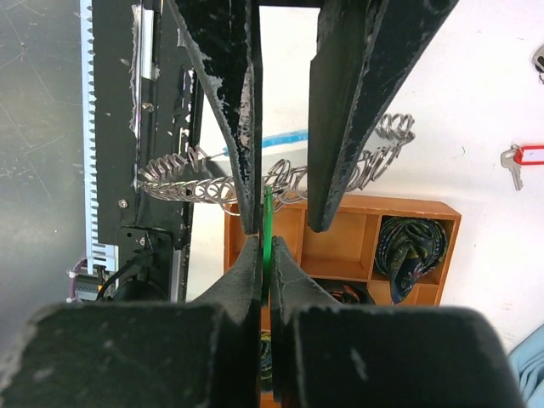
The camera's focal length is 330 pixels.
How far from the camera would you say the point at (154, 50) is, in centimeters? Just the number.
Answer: 36.3
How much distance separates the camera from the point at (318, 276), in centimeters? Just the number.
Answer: 38.8
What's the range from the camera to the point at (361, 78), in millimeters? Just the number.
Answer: 76
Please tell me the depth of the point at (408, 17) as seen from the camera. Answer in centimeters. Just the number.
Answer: 6.6
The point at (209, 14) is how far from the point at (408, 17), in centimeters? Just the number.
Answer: 4.0
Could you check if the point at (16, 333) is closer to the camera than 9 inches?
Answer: No.
